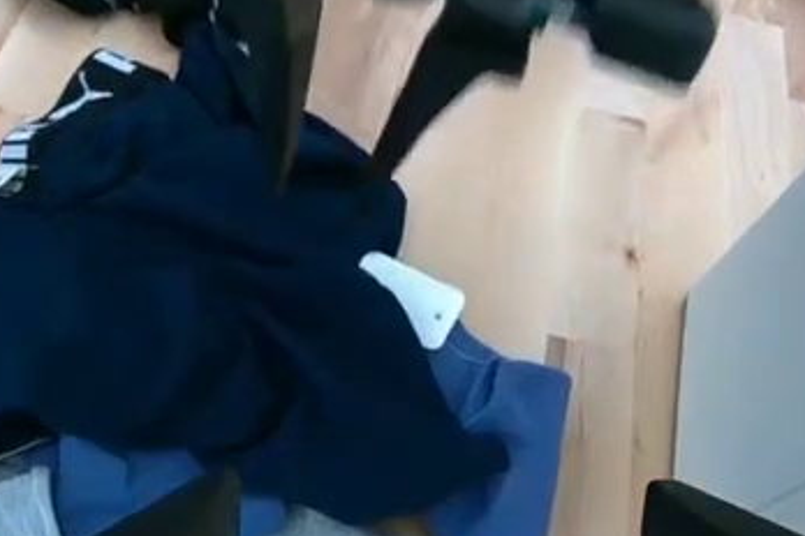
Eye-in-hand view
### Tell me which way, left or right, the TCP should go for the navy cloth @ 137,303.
left

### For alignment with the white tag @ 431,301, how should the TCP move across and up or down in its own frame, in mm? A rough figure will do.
right by 15 millimetres, down by 32 millimetres

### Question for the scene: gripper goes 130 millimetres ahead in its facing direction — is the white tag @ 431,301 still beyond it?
yes

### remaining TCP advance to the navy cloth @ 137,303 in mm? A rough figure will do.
approximately 187 millimetres

